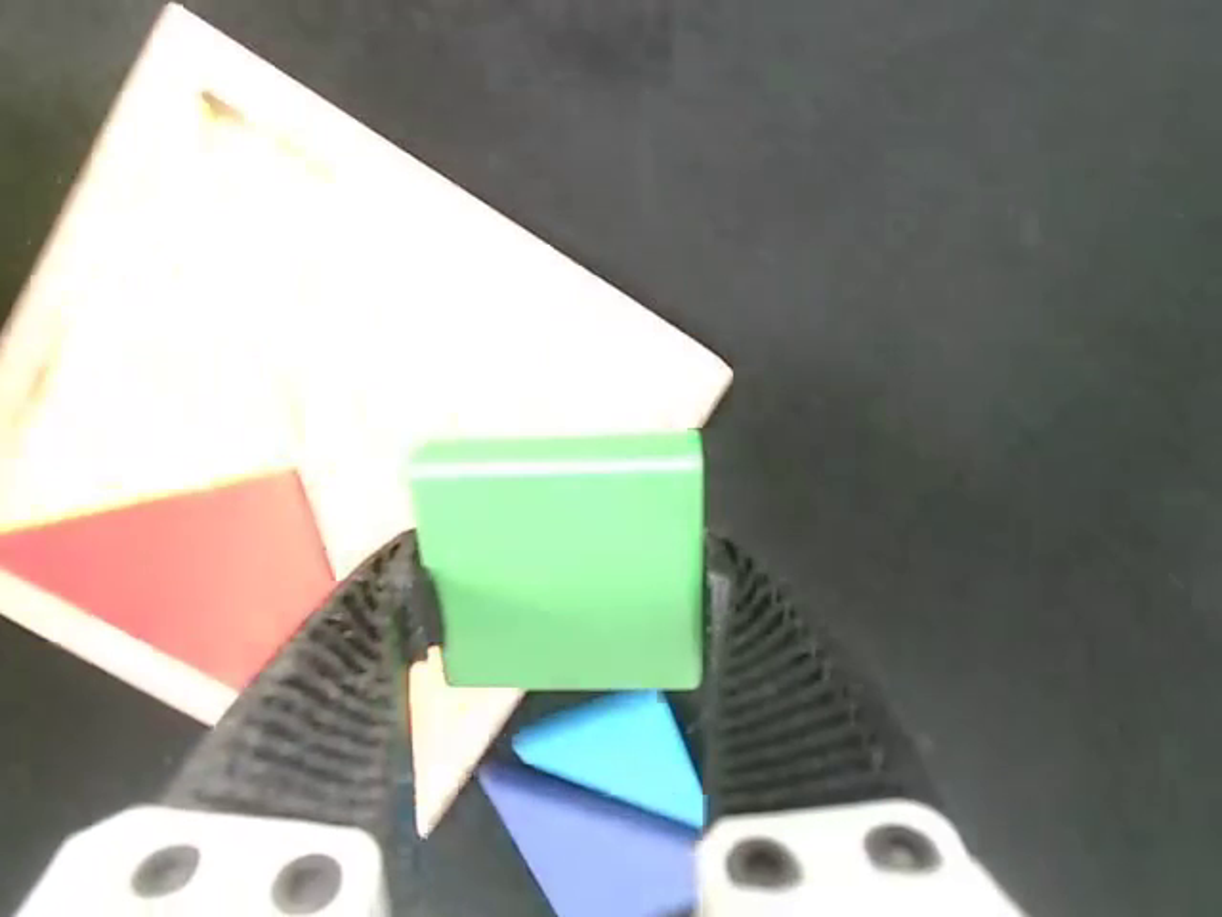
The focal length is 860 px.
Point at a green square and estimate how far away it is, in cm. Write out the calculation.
Position in the image: (556, 553)
Opposite edges: (427, 567), (703, 560)
Span in the image = sqrt((703 - 427)^2 + (567 - 560)^2) = 276 px
Real span ≈ 3.8 cm
Depth = focal length * real span / span in the image = 860 * 3.8 / 276 = 11.8 cm
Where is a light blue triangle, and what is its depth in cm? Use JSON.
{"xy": [613, 747], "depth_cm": 18.6}
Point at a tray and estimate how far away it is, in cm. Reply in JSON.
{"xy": [382, 363], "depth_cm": 17.3}
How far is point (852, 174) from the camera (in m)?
0.175
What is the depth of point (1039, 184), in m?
0.178
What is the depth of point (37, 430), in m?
0.171
